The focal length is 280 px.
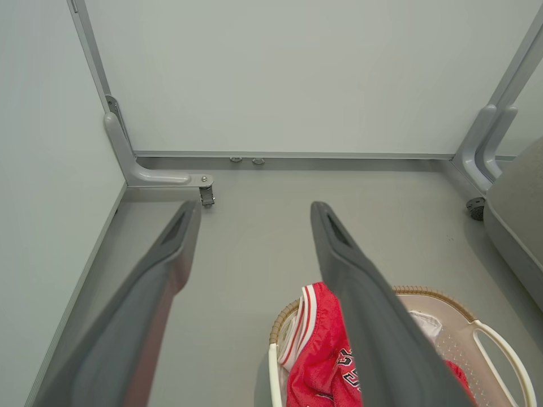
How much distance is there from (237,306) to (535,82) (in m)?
0.904

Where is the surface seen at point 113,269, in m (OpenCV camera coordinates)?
(-0.338, 0.143, 0.566)

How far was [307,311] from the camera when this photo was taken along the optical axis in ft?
1.238

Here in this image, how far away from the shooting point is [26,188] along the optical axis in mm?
321

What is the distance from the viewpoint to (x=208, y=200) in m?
0.669

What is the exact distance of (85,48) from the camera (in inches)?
17.46

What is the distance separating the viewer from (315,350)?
0.359 metres

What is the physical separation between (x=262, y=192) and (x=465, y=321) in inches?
20.01

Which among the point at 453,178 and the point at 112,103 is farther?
the point at 453,178

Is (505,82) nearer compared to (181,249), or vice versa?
(181,249)

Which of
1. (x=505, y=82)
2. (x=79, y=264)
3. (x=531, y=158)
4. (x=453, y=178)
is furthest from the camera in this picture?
(x=453, y=178)

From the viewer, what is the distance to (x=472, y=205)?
2.489 ft

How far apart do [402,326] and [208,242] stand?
598mm

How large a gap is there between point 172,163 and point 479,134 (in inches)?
34.46

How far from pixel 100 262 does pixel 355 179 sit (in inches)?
27.79

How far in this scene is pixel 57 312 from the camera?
0.391 m

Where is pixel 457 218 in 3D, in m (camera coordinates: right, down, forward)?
(0.490, 0.039, 0.761)

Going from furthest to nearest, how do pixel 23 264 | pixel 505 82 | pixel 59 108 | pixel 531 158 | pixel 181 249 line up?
pixel 505 82
pixel 531 158
pixel 59 108
pixel 23 264
pixel 181 249

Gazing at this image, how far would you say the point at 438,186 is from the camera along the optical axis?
851 millimetres

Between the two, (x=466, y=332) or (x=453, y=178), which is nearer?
(x=466, y=332)

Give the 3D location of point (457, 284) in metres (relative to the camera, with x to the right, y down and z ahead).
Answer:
(0.396, 0.173, 0.619)

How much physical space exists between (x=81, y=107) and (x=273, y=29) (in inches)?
15.87

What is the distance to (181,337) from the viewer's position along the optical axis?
1.600 ft
